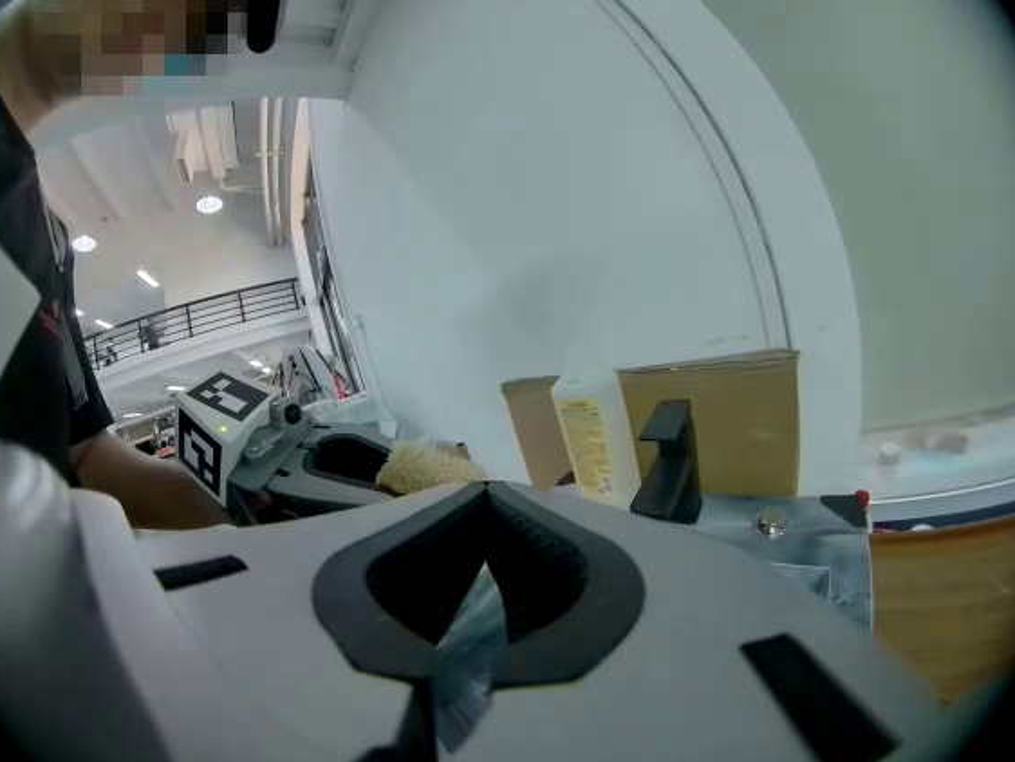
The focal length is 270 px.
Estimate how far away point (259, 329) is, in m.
5.240
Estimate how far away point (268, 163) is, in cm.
371.5
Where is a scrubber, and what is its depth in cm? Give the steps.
Position in the image: (427, 468)
Opposite edges: (381, 468), (481, 468)
Size in the image = 481 − 381 = 100 px
Real size ≈ 7.3 cm
Distance from the camera = focal length × real size / size in the image = 270 × 7.3 / 100 = 19.7 cm
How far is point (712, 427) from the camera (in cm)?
33.8
